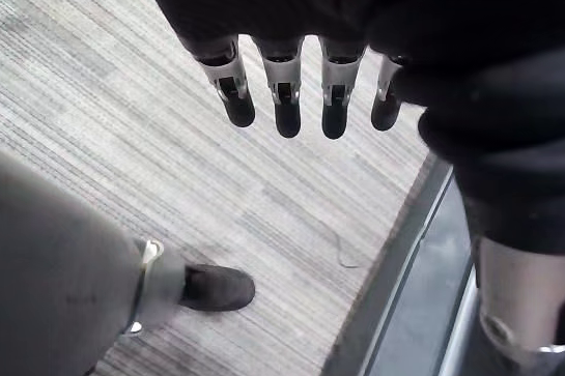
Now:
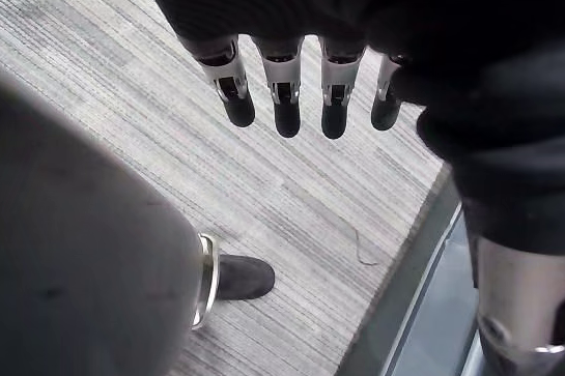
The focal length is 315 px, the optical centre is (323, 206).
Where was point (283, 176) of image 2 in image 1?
[263, 182]
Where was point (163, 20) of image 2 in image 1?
[145, 32]
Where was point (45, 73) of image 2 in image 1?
[26, 83]
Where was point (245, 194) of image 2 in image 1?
[226, 200]
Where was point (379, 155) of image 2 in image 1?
[358, 162]
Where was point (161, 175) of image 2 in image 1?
[141, 182]
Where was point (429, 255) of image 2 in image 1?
[406, 255]
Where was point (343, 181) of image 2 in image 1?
[323, 187]
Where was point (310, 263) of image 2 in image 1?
[291, 267]
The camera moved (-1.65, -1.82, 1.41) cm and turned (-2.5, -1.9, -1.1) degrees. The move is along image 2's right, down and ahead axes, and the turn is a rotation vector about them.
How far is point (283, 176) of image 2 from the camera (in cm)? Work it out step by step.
Match in image 1: (263, 182)
Lens distortion: small
Without the rotation = (263, 182) rotated by (2.5, 1.9, 1.1) degrees = (274, 167)
Shift in x = 274 - 283 = -9 px, too small to triangulate
Depth ≈ 59.5 cm
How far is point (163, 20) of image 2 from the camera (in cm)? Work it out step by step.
Match in image 1: (145, 32)
Lens distortion: small
Without the rotation = (145, 32) rotated by (2.5, 1.9, 1.1) degrees = (158, 14)
Shift in y = 14 - 20 = -6 px, too small to triangulate
Depth ≈ 59.5 cm
